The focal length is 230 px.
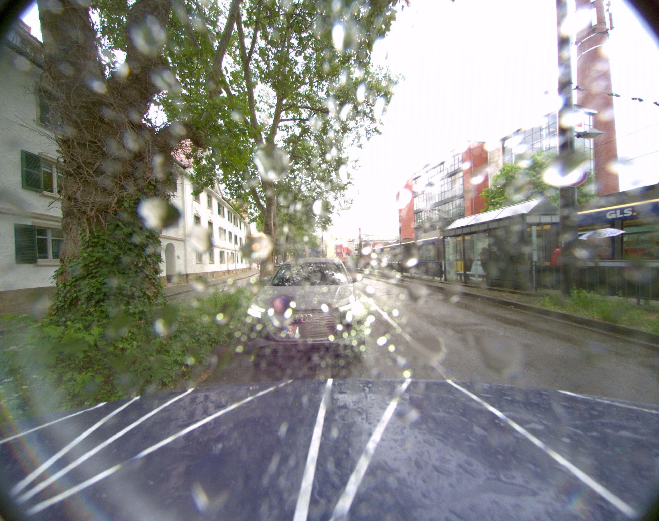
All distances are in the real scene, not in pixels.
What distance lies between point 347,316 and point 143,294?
2919mm

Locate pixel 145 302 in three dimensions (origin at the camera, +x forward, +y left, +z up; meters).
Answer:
(3.30, 2.64, -0.56)

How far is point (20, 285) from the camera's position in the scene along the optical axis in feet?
29.2

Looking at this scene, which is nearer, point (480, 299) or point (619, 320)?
point (619, 320)

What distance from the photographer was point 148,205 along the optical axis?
348 centimetres

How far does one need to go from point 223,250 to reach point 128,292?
2863cm

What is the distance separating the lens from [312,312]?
327cm

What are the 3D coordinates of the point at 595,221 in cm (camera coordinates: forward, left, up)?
(787, -899, 143)

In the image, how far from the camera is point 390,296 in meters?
10.1

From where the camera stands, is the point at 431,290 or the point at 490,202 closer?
the point at 431,290

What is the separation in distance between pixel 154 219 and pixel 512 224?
10.1 meters

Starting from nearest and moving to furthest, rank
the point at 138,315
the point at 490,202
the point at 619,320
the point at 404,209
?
the point at 138,315 → the point at 619,320 → the point at 490,202 → the point at 404,209

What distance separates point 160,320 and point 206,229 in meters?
23.5

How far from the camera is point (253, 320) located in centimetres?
333

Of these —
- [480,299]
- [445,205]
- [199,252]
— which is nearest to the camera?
[480,299]

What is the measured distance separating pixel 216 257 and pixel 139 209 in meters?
25.7

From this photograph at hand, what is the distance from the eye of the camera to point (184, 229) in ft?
65.3

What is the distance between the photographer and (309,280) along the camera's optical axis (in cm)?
653

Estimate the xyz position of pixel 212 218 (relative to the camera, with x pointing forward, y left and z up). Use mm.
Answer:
(25820, 13151, 4963)

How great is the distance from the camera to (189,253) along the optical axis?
20430 millimetres

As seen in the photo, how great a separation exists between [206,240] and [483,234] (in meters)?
24.2

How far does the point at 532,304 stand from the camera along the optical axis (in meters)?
6.87

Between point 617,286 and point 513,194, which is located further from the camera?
point 513,194
